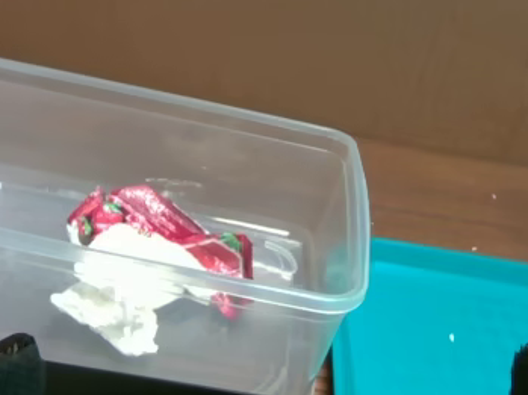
What's the distance from the claw tips to the teal tray near column 457, row 306?
=> 31.6 centimetres
